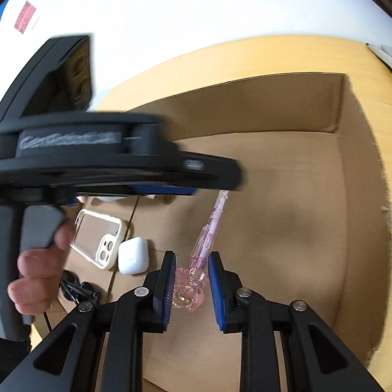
Q1. Give me the range from the camera to the smooth white plastic earbud case near (133, 255).
a: 11.8 inches
b: 7.6 inches
A1. b

Q2. What is the depth value of the spot at (94, 260)?
a: 39.9 inches
b: 9.3 inches
c: 4.5 inches
d: 19.3 inches
A2. b

Q3. In three-dimensional space, how far apart are the spot at (125, 192) and the smooth white plastic earbud case near (133, 255)?
a: 2.2 inches
b: 3.3 inches
A3. b

Q4. the depth at the spot at (254, 304)?
a: 1.5 inches
b: 2.6 inches
A4. b

